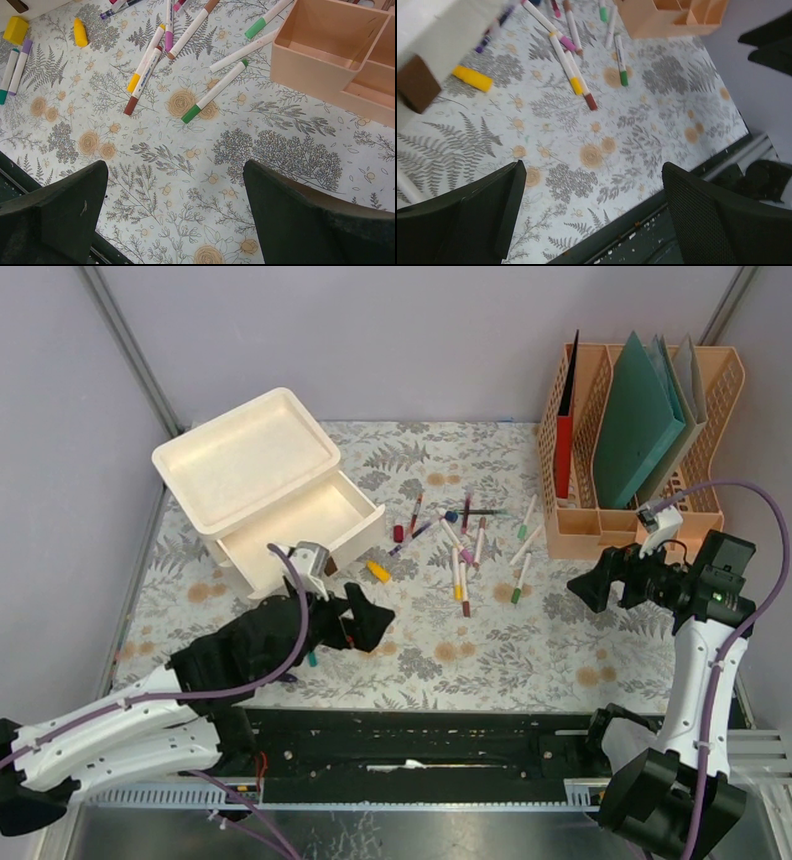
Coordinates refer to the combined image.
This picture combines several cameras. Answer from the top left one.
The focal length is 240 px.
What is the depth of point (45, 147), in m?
0.431
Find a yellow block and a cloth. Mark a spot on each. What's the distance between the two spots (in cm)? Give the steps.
Yellow block: pixel (15, 29), depth: about 49.4 cm
Cloth: pixel (171, 183), depth: about 34.2 cm
Offset across the image: about 43.8 cm
Depth offset = 49.4 - 34.2 = 15.2 cm
Distance = sqrt(offset across the image^2 + depth offset^2) = sqrt(43.8^2 + 15.2^2) = 46.4 cm
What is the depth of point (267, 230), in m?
0.111
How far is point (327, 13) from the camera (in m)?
0.249
